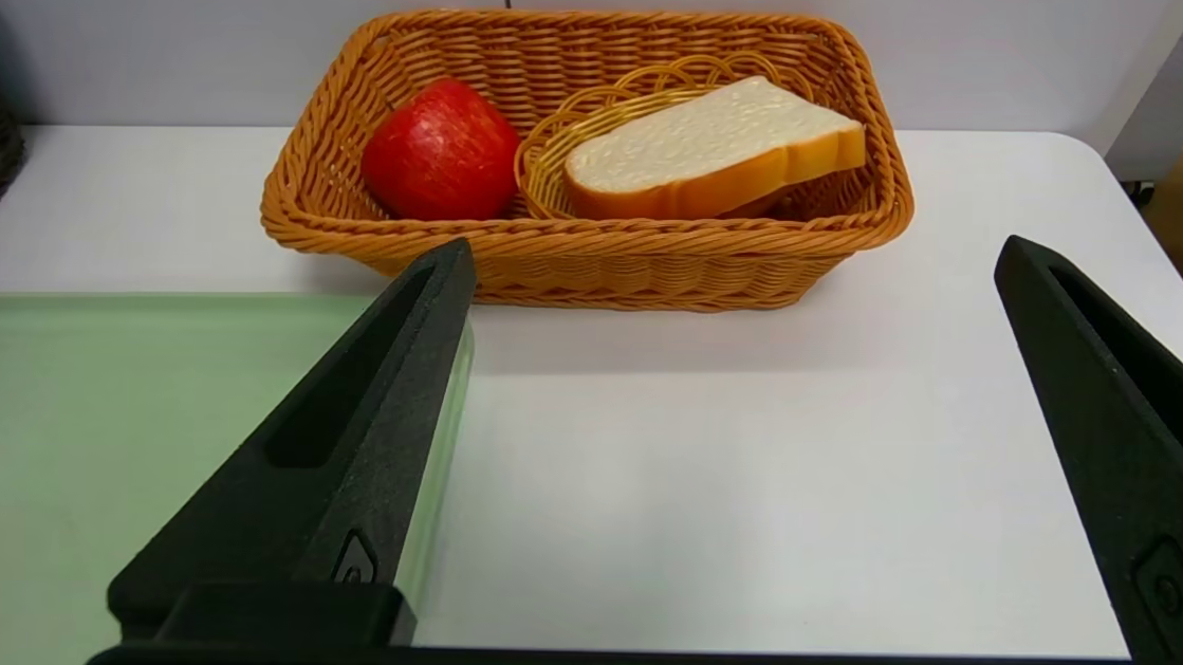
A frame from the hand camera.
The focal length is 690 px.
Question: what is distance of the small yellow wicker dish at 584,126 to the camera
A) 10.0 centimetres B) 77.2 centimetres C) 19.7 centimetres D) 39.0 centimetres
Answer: D)

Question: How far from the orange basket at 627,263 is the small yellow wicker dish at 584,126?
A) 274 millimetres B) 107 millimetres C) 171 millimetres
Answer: B)

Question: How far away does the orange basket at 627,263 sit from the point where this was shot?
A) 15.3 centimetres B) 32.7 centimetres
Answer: B)

